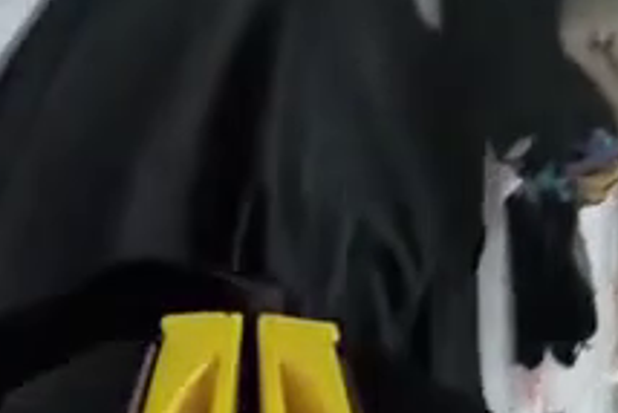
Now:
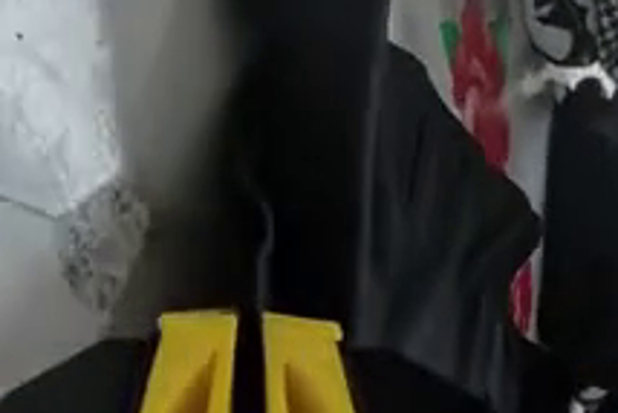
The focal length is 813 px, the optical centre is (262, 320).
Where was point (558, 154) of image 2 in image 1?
out of view
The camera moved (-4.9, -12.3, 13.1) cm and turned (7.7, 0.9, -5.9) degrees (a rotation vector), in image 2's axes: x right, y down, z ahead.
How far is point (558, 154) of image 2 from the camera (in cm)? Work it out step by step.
Same point in image 1: out of view, so can't triangulate
Estimated depth ≈ 71.7 cm
